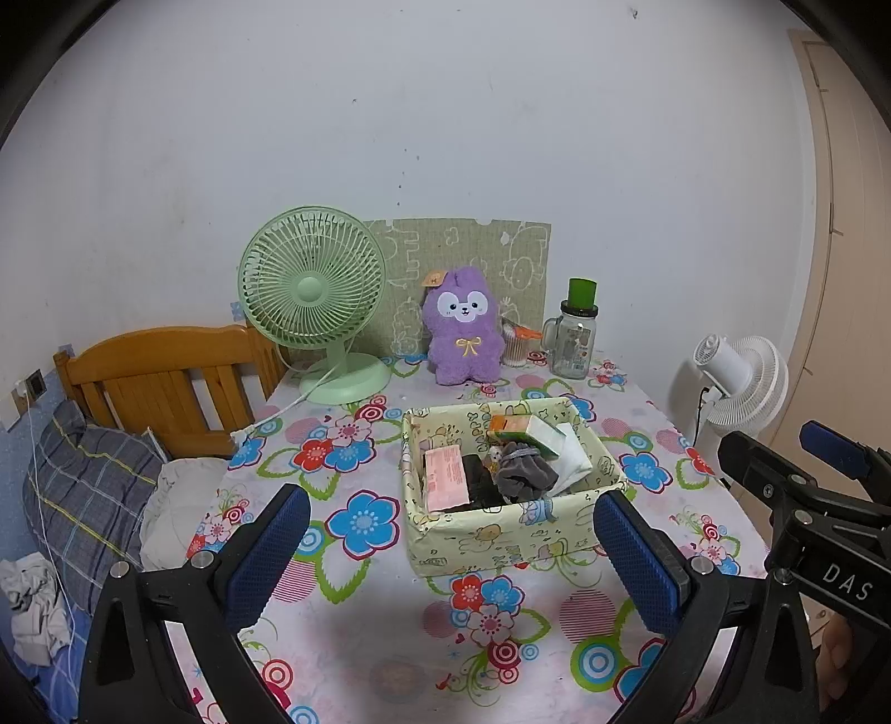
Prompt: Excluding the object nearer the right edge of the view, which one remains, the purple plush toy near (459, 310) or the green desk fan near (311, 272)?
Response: the green desk fan

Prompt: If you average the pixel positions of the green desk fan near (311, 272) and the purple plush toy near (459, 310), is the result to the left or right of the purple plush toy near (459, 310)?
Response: left

